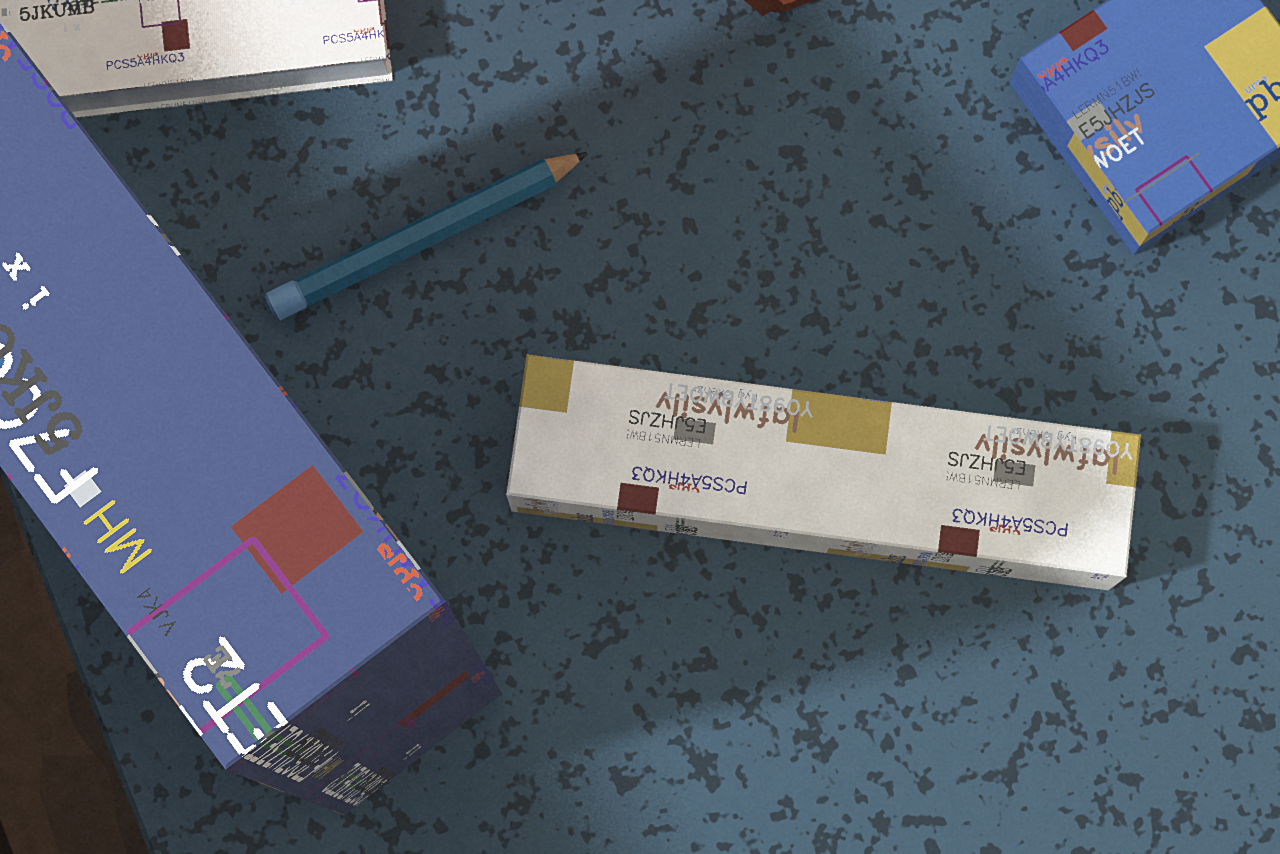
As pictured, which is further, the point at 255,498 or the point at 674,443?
the point at 674,443

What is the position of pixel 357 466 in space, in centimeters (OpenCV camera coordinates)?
(-9.1, 1.3, 90.0)

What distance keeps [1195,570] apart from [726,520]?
0.156m

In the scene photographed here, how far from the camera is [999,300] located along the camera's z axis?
90.9cm

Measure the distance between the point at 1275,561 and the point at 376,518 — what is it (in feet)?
1.202

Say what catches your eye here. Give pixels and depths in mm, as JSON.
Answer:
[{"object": "box", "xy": [824, 473], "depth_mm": 862}]

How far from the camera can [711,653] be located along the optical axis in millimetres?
889

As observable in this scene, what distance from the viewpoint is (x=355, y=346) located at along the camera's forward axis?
907 millimetres

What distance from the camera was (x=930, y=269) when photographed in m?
0.911

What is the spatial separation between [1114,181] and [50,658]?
956 mm

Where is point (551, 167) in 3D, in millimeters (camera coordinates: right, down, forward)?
(-29, -84, 908)

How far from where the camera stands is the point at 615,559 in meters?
0.894

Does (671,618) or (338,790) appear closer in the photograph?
(338,790)

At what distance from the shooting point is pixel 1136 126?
889 mm

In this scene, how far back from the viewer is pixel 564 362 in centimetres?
86.9

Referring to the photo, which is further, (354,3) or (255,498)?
(354,3)

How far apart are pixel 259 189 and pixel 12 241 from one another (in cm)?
26.7

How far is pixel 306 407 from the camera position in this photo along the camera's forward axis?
2.963 ft
